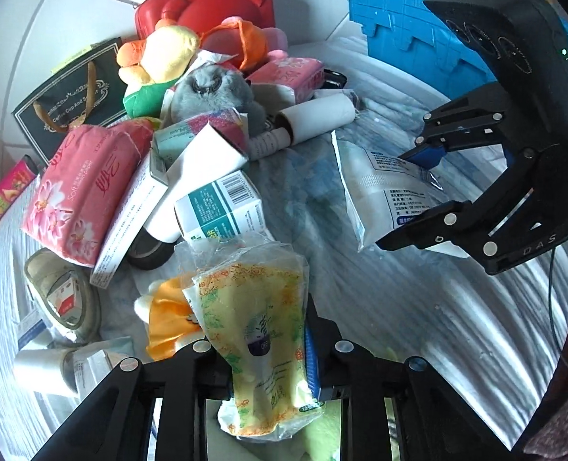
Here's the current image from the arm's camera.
Operator: How much distance separates the camera from the surface at (473, 157)? Use a full sentence.
Robot: The camera is separated from the surface at (473, 157) by 11 in.
Operator: Depth estimate for the crinkly yellow plastic pack at pixel (255, 330), please. Use a full sentence.
Robot: As far as I can tell, the crinkly yellow plastic pack at pixel (255, 330) is 3 in from the camera.
Operator: the surface at (323, 229) vs the surface at (234, 298), which is further away
Use a full sentence.
Robot: Of the surface at (323, 229) and the surface at (234, 298), the one with the larger depth is the surface at (323, 229).
